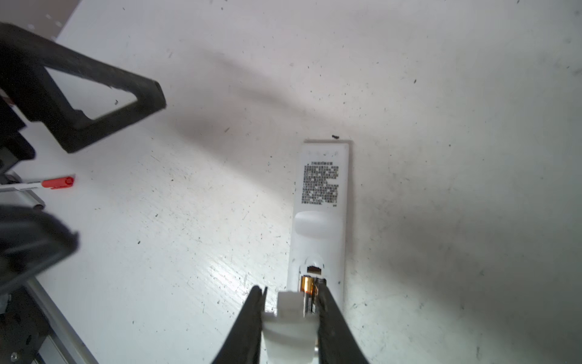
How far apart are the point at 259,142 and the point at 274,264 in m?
0.123

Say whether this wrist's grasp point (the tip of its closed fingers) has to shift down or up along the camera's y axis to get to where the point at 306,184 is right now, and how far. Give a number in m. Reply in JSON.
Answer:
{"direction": "up", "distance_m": 0.046}

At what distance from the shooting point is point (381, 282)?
175 mm

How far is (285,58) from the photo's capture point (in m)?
0.245

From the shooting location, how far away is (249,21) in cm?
27.1

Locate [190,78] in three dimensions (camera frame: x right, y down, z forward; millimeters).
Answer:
(-134, -127, 276)

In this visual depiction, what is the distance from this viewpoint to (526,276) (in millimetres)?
153

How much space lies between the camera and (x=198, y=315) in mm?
208

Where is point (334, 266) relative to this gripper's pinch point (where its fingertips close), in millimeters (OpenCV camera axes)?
(38, 17, 75)

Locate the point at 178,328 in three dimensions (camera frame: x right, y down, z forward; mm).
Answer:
(-115, 145, 210)

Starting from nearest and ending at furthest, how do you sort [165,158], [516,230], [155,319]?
[516,230], [155,319], [165,158]

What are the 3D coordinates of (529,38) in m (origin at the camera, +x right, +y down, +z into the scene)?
(0.218, -0.120, 0.186)

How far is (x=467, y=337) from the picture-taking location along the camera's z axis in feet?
0.507

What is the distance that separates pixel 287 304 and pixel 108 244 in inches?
11.17

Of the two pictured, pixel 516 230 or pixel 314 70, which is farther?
pixel 314 70

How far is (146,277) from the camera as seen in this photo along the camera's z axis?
9.12 inches

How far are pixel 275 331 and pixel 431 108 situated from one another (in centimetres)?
21.6

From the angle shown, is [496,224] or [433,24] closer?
[496,224]

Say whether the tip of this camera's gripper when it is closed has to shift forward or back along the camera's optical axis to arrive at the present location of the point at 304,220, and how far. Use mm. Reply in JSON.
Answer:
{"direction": "forward", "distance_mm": 88}

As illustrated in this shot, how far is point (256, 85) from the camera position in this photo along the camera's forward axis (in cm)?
24.7

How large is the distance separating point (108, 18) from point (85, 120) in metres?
0.360

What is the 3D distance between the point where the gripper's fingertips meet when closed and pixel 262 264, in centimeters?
11.5

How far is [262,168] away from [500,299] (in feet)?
0.731

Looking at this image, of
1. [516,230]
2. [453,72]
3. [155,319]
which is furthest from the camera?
[155,319]

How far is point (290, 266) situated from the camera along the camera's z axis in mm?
178

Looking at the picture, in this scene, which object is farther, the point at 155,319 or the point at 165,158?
the point at 165,158

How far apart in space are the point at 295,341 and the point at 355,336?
0.117 meters
